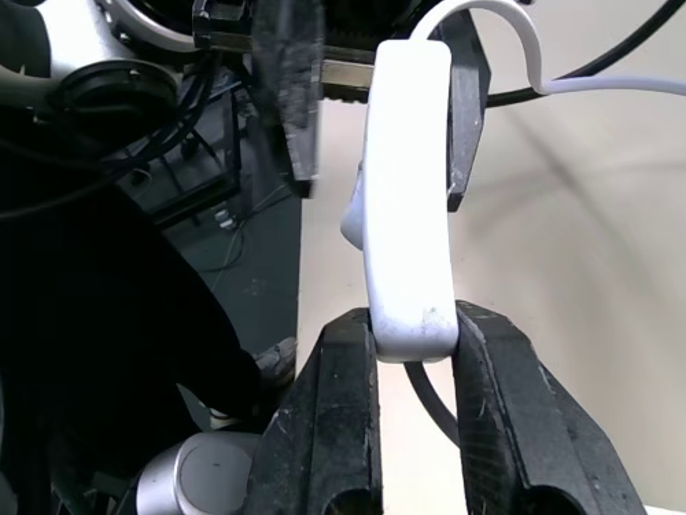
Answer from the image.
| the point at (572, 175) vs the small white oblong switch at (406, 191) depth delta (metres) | 0.185 |
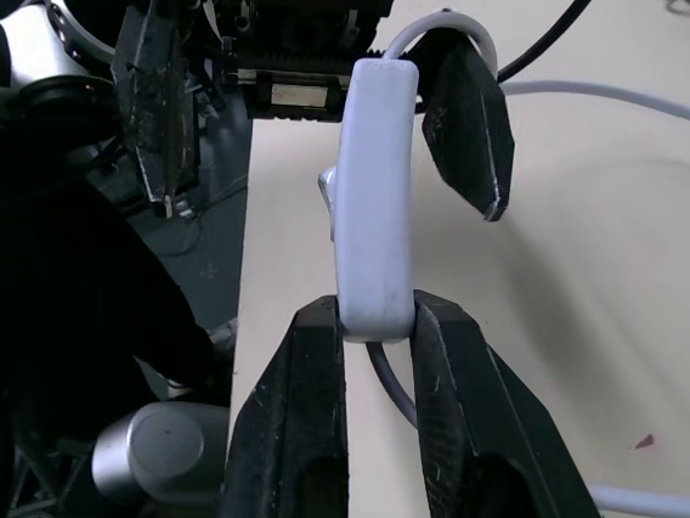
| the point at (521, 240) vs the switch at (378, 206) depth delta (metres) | 0.155 |
